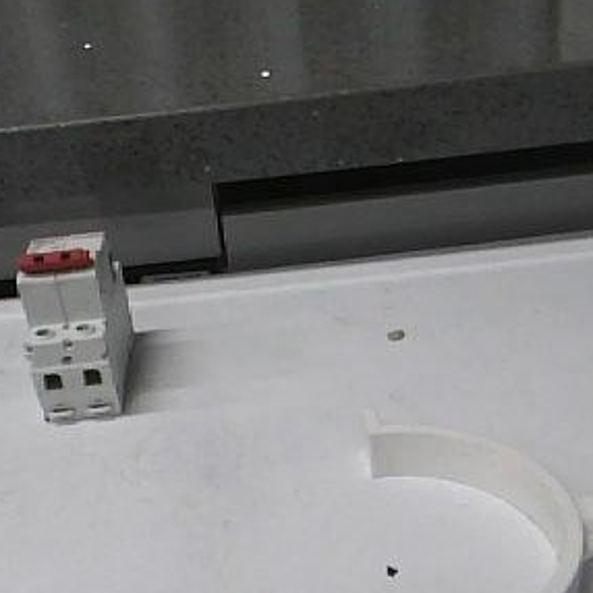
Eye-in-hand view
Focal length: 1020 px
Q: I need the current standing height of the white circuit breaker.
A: 0.071 metres.
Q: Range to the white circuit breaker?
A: 0.445 metres.
